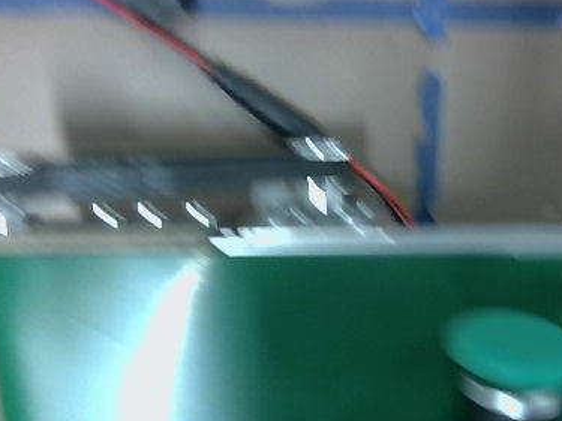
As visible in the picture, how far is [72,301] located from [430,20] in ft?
0.58

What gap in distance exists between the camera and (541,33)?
11.16 inches

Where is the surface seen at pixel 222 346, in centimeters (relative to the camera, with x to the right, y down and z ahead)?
(-1.9, 4.5, 22.9)

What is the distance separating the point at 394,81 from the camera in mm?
290

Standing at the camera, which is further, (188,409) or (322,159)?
(322,159)

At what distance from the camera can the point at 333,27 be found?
0.29 meters

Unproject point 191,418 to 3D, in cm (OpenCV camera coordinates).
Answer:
(-3.0, 7.0, 23.2)

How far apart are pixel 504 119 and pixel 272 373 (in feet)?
0.49

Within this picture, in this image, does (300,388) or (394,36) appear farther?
(394,36)

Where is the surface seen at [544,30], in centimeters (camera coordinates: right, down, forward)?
(10.8, -7.4, 28.3)

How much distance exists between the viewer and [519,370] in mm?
198

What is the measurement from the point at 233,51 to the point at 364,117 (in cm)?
6.0

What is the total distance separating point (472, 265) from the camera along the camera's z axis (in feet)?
0.74

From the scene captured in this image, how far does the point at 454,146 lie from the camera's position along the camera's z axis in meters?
0.29

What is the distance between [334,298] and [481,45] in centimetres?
13.1

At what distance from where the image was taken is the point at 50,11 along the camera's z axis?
0.30 metres

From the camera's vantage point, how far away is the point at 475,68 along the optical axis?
287 millimetres

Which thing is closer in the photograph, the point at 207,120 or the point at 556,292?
the point at 556,292

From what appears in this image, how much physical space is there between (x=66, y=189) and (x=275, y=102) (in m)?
0.09

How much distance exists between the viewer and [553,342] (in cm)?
20.7

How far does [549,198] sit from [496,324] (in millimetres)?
101
